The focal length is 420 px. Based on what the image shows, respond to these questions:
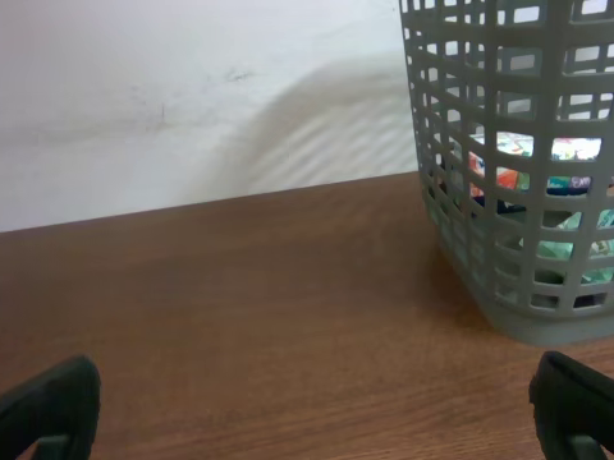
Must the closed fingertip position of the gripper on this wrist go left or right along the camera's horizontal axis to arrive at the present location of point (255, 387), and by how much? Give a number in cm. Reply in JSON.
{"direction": "left", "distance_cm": 4.3}

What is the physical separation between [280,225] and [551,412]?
46.1cm

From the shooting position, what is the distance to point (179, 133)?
0.591 meters

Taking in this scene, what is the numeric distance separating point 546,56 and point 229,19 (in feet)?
1.438

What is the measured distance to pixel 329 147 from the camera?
24.04 inches

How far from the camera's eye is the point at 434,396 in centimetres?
27.9

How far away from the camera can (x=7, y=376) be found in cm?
35.5

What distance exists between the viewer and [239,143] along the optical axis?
602mm

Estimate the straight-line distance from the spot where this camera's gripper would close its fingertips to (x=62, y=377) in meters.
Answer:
0.054

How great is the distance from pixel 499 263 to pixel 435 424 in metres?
0.124

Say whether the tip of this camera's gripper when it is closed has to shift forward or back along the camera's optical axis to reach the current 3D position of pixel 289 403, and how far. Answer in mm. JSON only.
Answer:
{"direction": "forward", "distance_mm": 197}

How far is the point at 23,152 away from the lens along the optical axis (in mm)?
589

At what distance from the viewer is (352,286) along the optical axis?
39.8 cm

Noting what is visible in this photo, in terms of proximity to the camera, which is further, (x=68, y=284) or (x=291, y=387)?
(x=68, y=284)

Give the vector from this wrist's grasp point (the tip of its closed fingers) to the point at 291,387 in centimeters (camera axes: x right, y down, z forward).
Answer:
(-1.6, 8.1, 20.8)

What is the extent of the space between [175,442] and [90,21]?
1.633ft

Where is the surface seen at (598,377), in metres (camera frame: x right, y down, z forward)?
(0.052, 0.027, 0.071)

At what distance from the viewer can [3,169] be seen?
1.965 ft

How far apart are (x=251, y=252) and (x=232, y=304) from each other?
92 millimetres

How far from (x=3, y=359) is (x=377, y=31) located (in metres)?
0.543

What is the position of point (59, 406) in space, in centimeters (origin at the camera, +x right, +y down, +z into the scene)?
(-4.7, 3.4, 8.1)

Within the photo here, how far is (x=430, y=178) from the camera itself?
0.392 m

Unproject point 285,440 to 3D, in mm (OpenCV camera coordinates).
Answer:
(-13, 136, 267)

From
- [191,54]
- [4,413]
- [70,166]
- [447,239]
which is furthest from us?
[70,166]

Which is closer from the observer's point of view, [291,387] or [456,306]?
[291,387]

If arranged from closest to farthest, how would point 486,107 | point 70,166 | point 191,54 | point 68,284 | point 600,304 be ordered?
point 486,107, point 600,304, point 68,284, point 191,54, point 70,166
